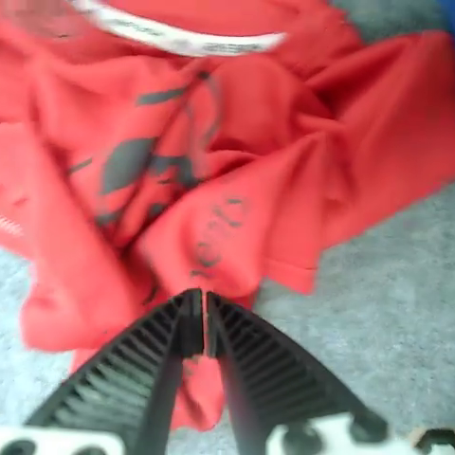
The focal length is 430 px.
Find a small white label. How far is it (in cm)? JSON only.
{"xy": [181, 42], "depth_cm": 18.8}
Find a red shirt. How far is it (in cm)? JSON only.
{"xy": [149, 172], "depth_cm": 18.9}
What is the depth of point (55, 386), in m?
0.261
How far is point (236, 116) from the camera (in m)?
0.184
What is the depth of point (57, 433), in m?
0.075
